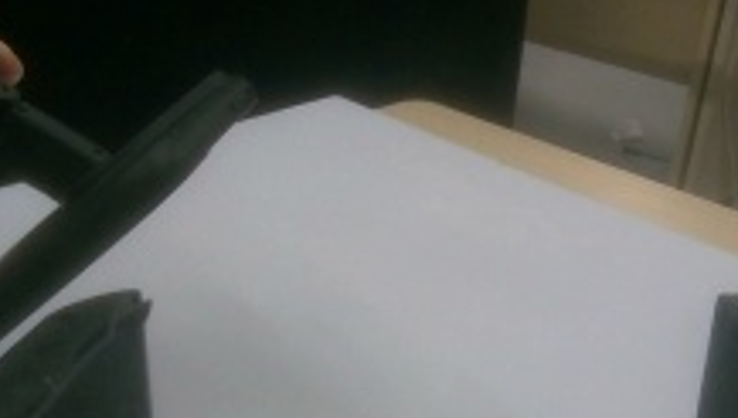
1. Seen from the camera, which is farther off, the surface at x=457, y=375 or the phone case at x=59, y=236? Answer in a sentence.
Of the surface at x=457, y=375 and the phone case at x=59, y=236, the one farther from the camera is the surface at x=457, y=375.
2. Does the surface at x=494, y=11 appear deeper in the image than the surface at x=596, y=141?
no
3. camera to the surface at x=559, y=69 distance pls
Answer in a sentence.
The z-distance from the camera to the surface at x=559, y=69 is 2.54 m.
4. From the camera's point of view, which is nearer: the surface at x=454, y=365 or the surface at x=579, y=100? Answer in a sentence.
Of the surface at x=454, y=365 and the surface at x=579, y=100, the lower depth value goes to the surface at x=454, y=365.
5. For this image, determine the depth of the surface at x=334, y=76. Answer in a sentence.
The surface at x=334, y=76 is at a depth of 1.62 m.
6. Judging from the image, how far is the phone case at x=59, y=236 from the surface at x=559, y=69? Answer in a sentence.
Taking depth into account, the phone case at x=59, y=236 and the surface at x=559, y=69 are 2.52 m apart.
